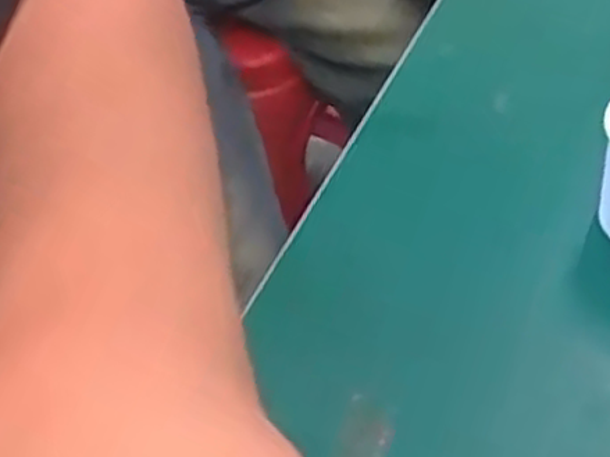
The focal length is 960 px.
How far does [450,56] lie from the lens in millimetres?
503

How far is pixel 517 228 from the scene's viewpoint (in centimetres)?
44.0

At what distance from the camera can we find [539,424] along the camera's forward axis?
0.357m

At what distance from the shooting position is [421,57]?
498mm

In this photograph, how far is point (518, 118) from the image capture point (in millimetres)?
480

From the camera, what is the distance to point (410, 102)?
0.484 m

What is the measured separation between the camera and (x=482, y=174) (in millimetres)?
461

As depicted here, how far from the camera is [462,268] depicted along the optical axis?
42.9cm

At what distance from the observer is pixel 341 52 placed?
0.951 m
